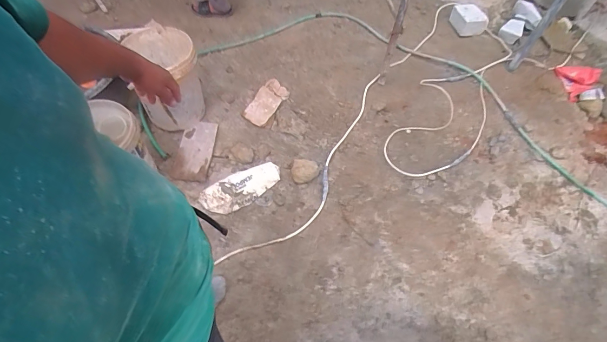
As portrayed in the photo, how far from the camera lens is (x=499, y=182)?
63.35 inches

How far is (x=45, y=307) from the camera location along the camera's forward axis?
0.651 feet

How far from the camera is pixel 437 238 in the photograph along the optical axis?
58.14 inches

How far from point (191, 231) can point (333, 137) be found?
1.380m

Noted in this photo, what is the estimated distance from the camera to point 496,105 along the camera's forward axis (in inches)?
71.72

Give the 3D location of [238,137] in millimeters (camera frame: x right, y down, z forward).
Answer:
(-323, -165, 1723)

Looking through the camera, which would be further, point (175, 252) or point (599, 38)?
point (599, 38)

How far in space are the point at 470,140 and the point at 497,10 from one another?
950 millimetres

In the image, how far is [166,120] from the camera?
1.638 metres

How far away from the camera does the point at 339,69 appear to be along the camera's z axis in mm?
1972

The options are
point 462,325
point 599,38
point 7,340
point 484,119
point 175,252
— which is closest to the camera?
point 7,340

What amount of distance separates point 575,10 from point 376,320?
1.992 metres

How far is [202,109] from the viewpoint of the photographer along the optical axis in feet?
5.511

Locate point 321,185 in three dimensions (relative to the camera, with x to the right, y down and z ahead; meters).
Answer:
(0.083, 0.068, 1.599)

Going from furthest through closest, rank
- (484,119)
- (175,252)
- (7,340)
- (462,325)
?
(484,119) → (462,325) → (175,252) → (7,340)

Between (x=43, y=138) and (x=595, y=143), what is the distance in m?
2.166

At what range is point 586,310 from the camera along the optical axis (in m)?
1.270

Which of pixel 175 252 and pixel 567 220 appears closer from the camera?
pixel 175 252

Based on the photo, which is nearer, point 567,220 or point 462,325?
point 462,325

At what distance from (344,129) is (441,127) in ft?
1.584

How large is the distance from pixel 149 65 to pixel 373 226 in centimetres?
110.8

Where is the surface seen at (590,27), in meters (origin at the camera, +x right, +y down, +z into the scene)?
(1.636, -0.819, 1.984)

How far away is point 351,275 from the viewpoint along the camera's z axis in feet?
4.506
